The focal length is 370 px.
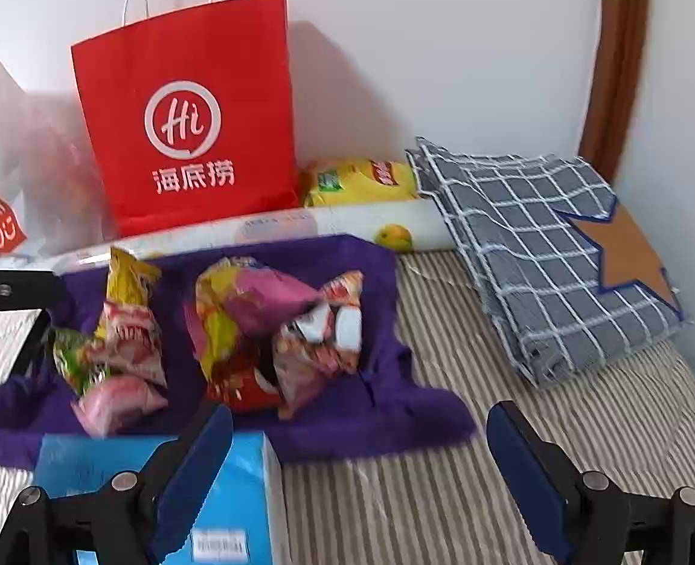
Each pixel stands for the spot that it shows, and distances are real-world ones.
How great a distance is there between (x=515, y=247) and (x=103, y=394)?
0.374m

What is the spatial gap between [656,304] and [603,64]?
372 millimetres

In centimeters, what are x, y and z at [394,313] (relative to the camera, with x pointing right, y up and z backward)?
(3.8, -2.5, -30.0)

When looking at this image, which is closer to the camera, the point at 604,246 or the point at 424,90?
the point at 604,246

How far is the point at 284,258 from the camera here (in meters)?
0.355

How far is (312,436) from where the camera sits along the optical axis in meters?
0.197

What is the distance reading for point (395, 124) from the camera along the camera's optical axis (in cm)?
47.0

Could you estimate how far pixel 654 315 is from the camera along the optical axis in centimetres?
28.0

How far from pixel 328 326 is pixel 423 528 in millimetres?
138

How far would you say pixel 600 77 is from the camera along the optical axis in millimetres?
403

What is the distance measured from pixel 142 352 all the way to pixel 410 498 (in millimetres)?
221

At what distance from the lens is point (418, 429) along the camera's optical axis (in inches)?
8.58

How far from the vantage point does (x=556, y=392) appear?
0.252m

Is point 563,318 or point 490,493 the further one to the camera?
point 563,318

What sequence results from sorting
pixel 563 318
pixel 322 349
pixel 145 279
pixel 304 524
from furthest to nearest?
pixel 145 279
pixel 563 318
pixel 322 349
pixel 304 524

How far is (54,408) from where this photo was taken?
231 mm

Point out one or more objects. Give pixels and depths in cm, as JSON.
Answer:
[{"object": "purple cloth", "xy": [414, 417], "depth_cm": 21.4}, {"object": "blue box", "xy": [239, 520], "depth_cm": 13.8}, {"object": "pink-and-yellow bag", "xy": [251, 303], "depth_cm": 22.4}, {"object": "folded checked cloth", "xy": [535, 248], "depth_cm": 34.2}, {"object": "red-and-white packet", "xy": [130, 339], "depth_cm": 25.0}, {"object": "red paper bag", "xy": [191, 109], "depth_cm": 31.8}]

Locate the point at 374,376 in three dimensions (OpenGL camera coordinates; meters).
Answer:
(0.017, -0.060, -0.234)
